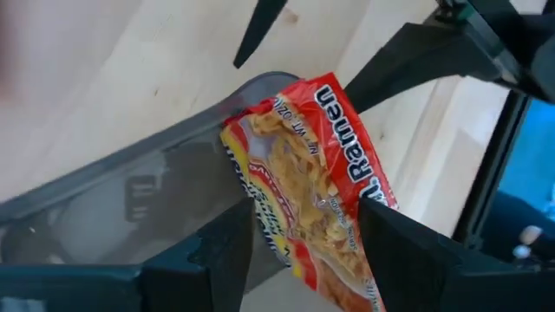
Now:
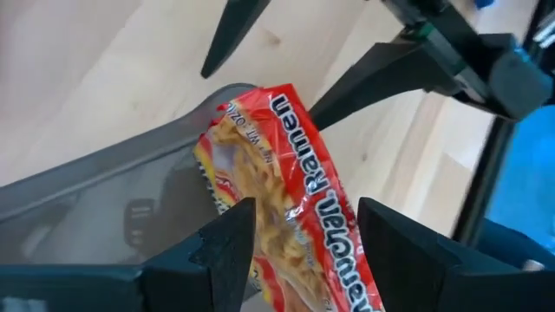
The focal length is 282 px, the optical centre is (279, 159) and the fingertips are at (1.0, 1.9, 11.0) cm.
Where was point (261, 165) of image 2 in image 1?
[305, 156]
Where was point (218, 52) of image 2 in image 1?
[249, 44]
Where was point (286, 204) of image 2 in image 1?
[330, 191]
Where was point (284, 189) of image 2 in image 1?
[328, 177]
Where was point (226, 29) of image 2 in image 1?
[257, 25]
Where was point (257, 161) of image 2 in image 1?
[301, 152]
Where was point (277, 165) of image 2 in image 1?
[322, 155]
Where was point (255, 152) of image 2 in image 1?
[298, 143]
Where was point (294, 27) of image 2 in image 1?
[312, 2]
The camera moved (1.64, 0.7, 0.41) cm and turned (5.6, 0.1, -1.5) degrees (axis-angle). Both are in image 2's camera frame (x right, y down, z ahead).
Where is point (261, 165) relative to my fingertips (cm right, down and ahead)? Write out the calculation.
In image 1: (305, 156)
Lens distortion: small
Without the rotation = (305, 156) rotated by (-5.6, -0.1, 1.5) degrees = (304, 184)
Disparity in x = 304 - 261 = 43 px
Pixels from centre = 304 - 279 = 25 px
Depth = (focal length · move right - pixels from centre · move ahead) / disparity = (282 · 1.64 - 25 · 0.41) / 43 = (462.48 - 10.25) / 43 = 452.23 / 43 = 10.5 cm
Right of the camera = (x - centre x) · depth / focal length = (261 - 279) · 10.5 / 282 = -0.7 cm
Down from the camera = (y - centre y) · depth / focal length = (165 - 159) · 10.5 / 282 = 0.2 cm
From the fingertips = (right, down, depth) - fingertips = (-0.7, 0.2, 10.5) - (1.0, 1.9, 11.0) = (-1.7, -1.7, -0.5) cm
Would closing now pinch that exact spot? maybe
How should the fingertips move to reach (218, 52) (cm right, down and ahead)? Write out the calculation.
In image 1: (249, 44)
Lens distortion: small
Without the rotation = (249, 44) rotated by (-5.6, -0.1, 1.5) degrees = (252, 74)
Disparity in x = 252 - 218 = 34 px
Pixels from centre = 252 - 279 = -27 px
Depth = (focal length · move right - pixels from centre · move ahead) / disparity = (282 · 1.64 - (-27) · 0.41) / 34 = (462.48 - (-11.07)) / 34 = 473.55 / 34 = 13.9 cm
Right of the camera = (x - centre x) · depth / focal length = (218 - 279) · 13.9 / 282 = -3.0 cm
Down from the camera = (y - centre y) · depth / focal length = (52 - 159) · 13.9 / 282 = -5.3 cm
From the fingertips = (right, down, depth) - fingertips = (-3.0, -5.3, 13.9) - (1.0, 1.9, 11.0) = (-4.0, -7.2, 2.9) cm
Would closing now pinch that exact spot? no
